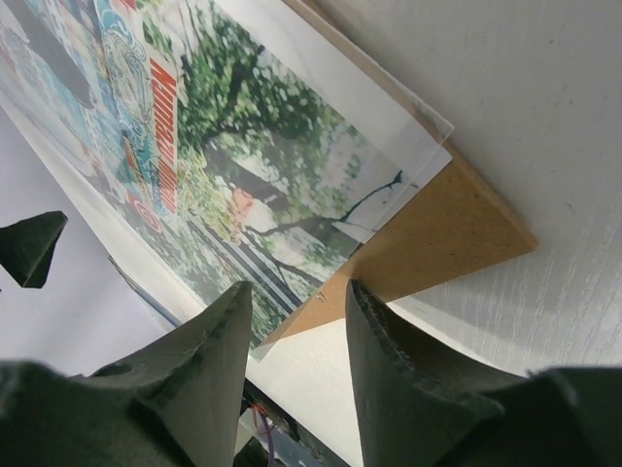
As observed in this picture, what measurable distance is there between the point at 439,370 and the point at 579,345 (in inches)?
2.29

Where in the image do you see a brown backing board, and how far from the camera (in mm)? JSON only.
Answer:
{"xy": [434, 244], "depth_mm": 112}

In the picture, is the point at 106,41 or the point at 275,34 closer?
the point at 275,34

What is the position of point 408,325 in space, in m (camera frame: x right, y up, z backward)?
(0.023, -0.022, -0.099)

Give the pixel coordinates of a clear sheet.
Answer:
(416, 131)

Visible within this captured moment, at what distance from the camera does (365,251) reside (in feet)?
0.448

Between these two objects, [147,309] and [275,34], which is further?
[147,309]

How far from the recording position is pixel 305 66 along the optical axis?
0.103m

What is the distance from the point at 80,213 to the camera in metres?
0.604

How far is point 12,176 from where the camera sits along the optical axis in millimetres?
532

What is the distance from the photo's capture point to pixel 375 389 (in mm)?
90

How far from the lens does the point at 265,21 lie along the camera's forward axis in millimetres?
101

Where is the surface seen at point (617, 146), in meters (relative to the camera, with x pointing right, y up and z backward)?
(0.052, 0.015, -0.071)

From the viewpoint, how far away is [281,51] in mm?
104

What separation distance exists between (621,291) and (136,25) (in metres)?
0.161

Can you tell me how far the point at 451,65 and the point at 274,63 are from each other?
47 millimetres

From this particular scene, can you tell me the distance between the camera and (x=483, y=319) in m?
0.125

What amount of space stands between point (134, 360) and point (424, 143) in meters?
0.075

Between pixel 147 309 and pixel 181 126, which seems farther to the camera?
pixel 147 309
